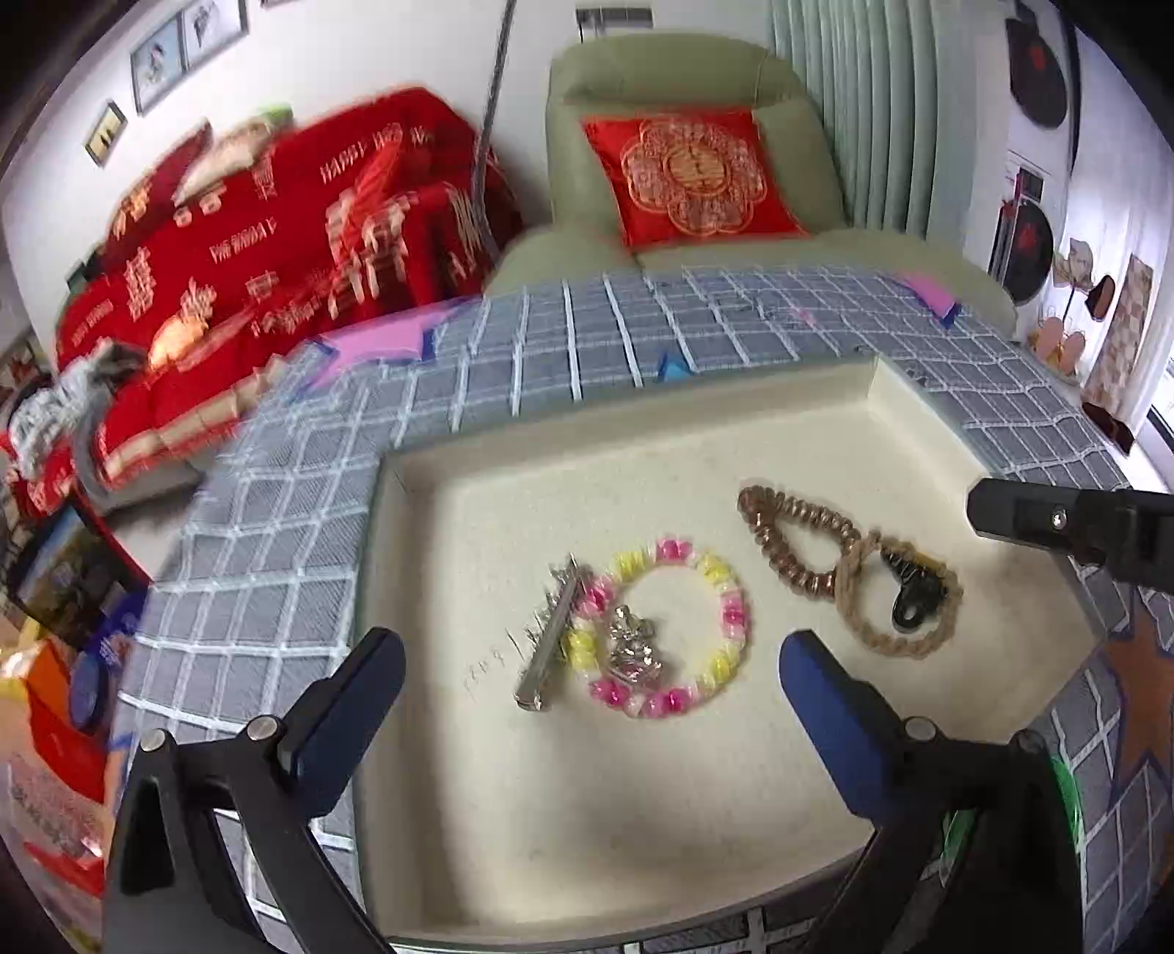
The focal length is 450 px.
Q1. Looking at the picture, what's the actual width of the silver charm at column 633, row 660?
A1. 0.6 inches

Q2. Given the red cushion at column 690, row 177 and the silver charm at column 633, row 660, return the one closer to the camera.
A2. the silver charm

